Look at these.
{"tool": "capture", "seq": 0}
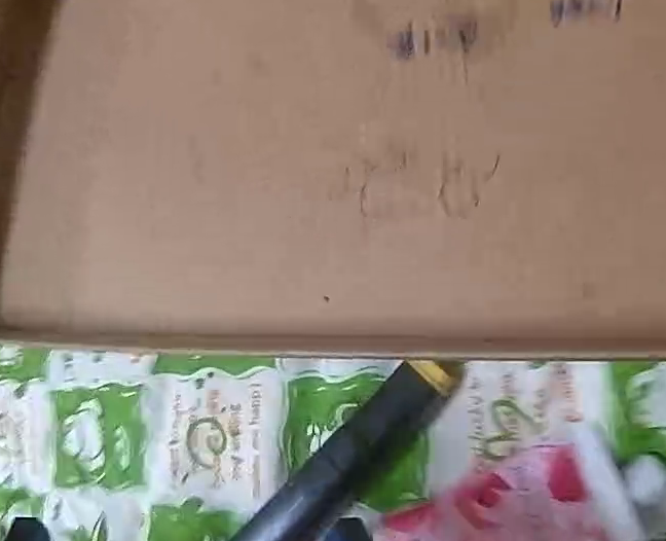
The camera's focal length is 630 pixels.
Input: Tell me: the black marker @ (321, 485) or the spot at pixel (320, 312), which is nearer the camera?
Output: It looks like the black marker @ (321, 485) is nearer.
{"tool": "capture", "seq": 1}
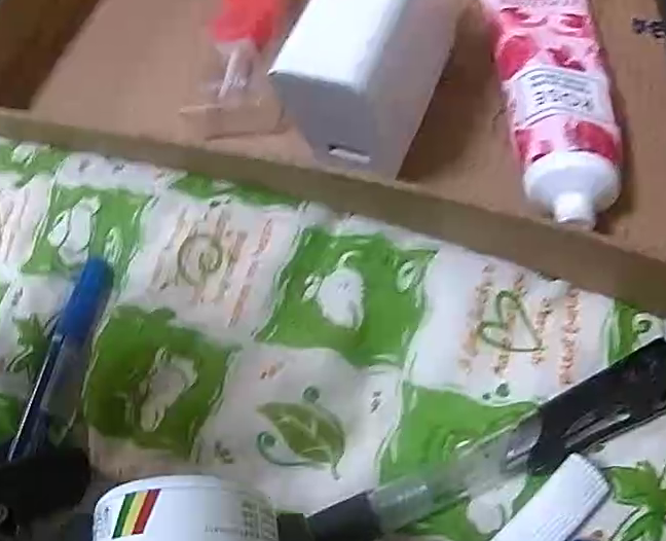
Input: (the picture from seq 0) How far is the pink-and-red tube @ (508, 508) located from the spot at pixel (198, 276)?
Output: My estimate is 12.2 centimetres.
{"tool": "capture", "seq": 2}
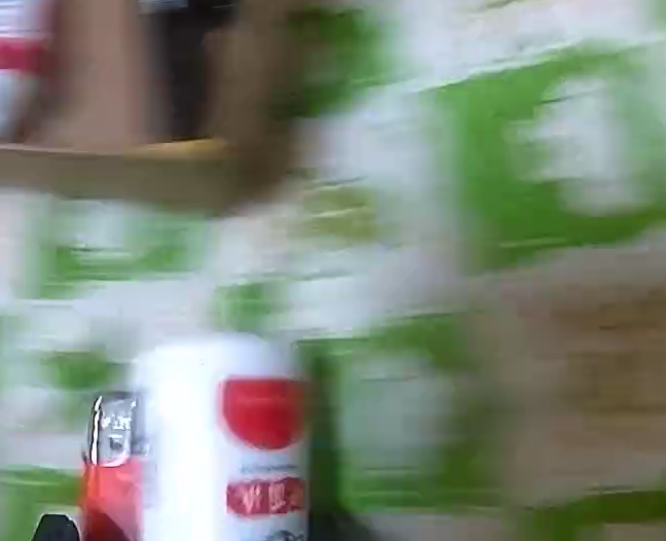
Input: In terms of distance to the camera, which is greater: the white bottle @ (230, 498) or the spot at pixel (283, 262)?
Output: The spot at pixel (283, 262) is further away.
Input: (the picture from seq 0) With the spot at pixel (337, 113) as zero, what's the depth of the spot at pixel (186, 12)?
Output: Roughly 4.9 centimetres farther from the camera.
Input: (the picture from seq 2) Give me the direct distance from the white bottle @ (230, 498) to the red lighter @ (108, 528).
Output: They're about 2.7 centimetres apart.
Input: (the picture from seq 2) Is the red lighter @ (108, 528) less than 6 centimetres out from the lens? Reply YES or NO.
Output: NO
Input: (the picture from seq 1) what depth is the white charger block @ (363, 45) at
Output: Looks like 14.6 centimetres.
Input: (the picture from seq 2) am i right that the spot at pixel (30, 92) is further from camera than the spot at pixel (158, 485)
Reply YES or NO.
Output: YES
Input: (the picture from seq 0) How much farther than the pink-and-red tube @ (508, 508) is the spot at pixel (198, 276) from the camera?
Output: I'd say 6.1 centimetres.
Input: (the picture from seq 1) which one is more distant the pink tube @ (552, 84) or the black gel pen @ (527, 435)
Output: I'd go with the pink tube.
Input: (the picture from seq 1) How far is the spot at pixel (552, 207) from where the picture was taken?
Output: Estimated at 15.4 centimetres.
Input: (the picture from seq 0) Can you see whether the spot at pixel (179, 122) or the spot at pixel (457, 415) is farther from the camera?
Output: It would be the spot at pixel (179, 122).
